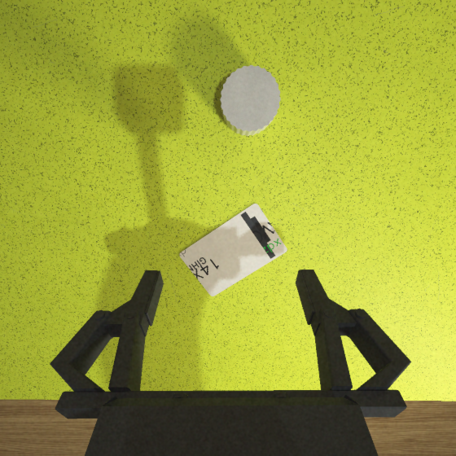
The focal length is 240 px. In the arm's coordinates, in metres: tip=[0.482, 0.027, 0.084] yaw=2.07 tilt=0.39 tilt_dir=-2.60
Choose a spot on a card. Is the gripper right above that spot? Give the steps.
Card: at (234, 250)
Going straight down, the gripper lands at: (230, 239)
Gap right in the image ≈ 0.003 m
Gap up in the image ≈ -0.011 m
Image right, in the arm's axes = (cos(yaw), sin(yaw)) = (cos(2.07), sin(2.07)) = (-0.479, 0.878)
Image up, in the arm's axes = (-sin(yaw), cos(yaw)) = (-0.878, -0.479)
Move = gap right × image right + gap up × image up = 0.003 × (-0.479, 0.878) + (-0.011) × (-0.878, -0.479) = (0.008, 0.008) m
Target = tip + move = (0.482, 0.027) + (0.008, 0.008) = (0.490, 0.035) m
Distance to move = √(0.008² + 0.008²) = 0.011 m
Lined up (within 0.02 m)? 0.011 < 0.02, so yes
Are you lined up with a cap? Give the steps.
Cap: at (250, 100)
Going straight down, the gripper lands at: (230, 239)
Gap right in the image ≈ 0.014 m
Gap up in the image ≈ 0.107 m
Image right, in the arm's axes = (cos(yaw), sin(yaw)) = (cos(2.07), sin(2.07)) = (-0.479, 0.878)
Image up, in the arm's axes = (-sin(yaw), cos(yaw)) = (-0.878, -0.479)
Move = gap right × image right + gap up × image up = 0.014 × (-0.479, 0.878) + 0.107 × (-0.878, -0.479) = (-0.101, -0.039) m
Target = tip + move = (0.482, 0.027) + (-0.101, -0.039) = (0.381, -0.012) m
Distance to move = √((-0.101)² + (-0.039)²) = 0.108 m
Lined up (within 0.02 m)? 0.108 ≥ 0.02, so no
